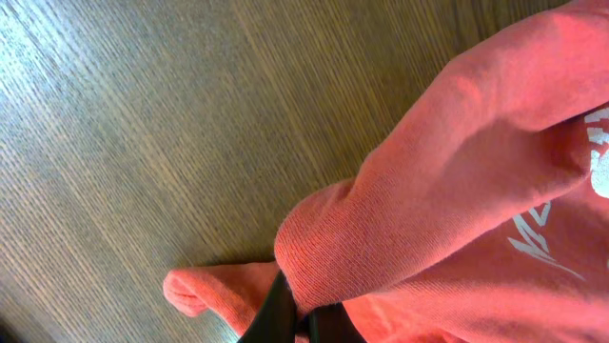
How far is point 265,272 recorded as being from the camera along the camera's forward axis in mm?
180

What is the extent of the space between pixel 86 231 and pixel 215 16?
14.0 centimetres

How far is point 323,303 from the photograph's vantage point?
68 mm

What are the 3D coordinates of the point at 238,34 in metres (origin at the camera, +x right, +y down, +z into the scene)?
(-0.035, -0.070, 0.158)

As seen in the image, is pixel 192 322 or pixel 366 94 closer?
pixel 366 94

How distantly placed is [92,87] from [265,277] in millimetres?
137

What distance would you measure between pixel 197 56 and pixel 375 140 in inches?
4.16

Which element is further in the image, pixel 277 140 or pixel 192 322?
pixel 192 322

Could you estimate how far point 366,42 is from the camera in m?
0.163

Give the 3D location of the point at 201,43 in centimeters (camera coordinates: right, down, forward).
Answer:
(-5.4, -6.6, 15.8)

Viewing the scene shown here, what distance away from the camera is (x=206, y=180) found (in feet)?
0.571

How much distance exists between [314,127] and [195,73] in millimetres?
69

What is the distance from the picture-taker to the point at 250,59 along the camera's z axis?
0.161m

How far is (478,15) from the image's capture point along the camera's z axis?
0.164 metres

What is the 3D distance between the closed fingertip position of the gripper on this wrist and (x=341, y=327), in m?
0.037

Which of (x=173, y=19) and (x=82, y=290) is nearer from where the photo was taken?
(x=173, y=19)

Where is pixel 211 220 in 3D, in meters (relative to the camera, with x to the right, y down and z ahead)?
(-0.055, 0.028, 0.180)

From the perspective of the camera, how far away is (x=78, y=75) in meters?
0.157

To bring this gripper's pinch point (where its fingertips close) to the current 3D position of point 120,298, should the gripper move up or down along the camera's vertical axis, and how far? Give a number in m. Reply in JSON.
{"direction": "down", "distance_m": 0.044}

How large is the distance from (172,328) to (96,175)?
0.343 feet

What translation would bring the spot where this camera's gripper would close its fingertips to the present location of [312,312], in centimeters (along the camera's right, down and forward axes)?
(0.2, -0.4, -3.0)

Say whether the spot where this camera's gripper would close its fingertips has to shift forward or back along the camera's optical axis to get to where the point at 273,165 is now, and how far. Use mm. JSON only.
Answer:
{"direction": "forward", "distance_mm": 80}

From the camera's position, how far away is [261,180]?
176mm

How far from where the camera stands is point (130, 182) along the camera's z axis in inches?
6.74

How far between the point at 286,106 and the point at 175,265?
0.378 feet
